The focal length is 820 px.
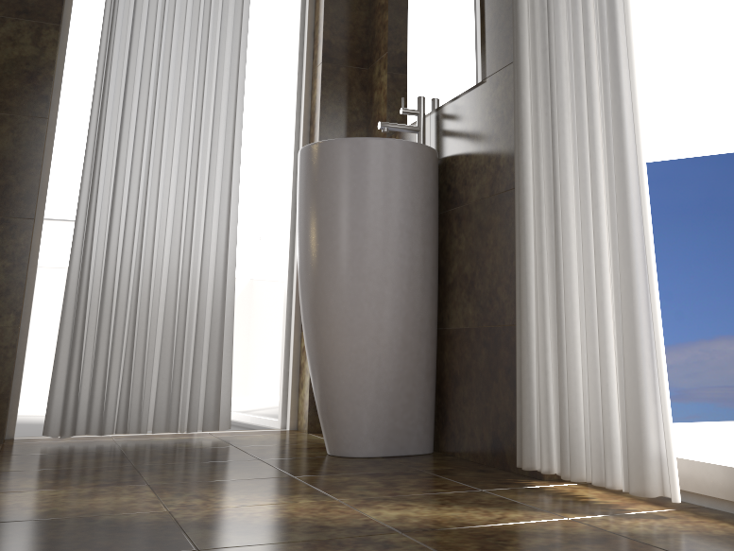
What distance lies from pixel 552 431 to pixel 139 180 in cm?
174

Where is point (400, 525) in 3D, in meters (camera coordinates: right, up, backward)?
(0.06, -0.42, -1.55)

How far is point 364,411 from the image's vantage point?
7.99ft

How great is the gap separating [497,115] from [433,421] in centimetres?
93

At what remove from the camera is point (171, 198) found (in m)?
3.03

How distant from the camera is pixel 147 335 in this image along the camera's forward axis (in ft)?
9.74

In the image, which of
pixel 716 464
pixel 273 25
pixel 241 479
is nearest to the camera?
pixel 716 464

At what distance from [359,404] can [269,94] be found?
1815 mm

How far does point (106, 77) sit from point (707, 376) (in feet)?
47.7

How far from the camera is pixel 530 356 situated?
2009mm

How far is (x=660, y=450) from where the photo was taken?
165 centimetres

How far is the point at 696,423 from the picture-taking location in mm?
3926

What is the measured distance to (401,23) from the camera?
2.98 metres

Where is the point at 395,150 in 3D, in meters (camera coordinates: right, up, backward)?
(0.08, 0.37, -2.42)

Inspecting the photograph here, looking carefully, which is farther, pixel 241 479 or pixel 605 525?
pixel 241 479

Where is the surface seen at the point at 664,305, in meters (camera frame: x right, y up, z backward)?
(5.69, -0.57, -15.81)

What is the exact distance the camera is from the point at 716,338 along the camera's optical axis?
15229mm

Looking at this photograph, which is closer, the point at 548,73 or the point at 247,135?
the point at 548,73

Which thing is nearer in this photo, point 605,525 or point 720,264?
point 605,525

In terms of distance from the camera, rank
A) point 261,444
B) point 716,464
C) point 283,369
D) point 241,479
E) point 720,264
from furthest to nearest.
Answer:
point 720,264 → point 283,369 → point 261,444 → point 241,479 → point 716,464

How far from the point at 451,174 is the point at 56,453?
141 cm

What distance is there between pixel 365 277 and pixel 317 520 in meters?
0.91

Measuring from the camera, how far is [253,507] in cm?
171
